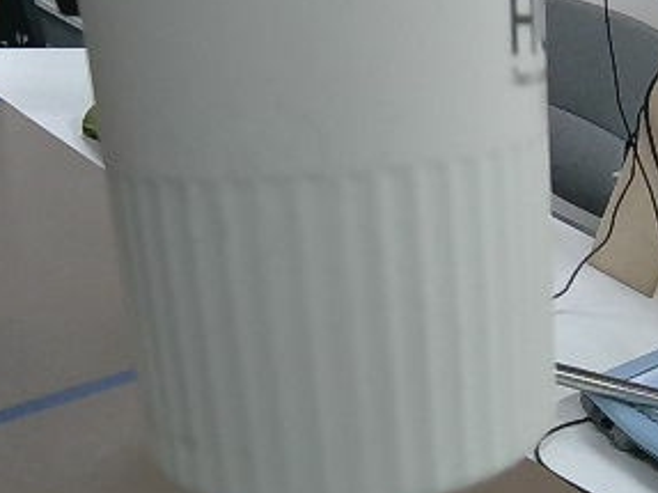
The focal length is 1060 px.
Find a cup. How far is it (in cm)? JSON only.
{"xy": [315, 42], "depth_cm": 15.7}
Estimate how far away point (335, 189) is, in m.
0.16
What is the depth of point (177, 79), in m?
0.16
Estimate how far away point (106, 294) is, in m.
0.70
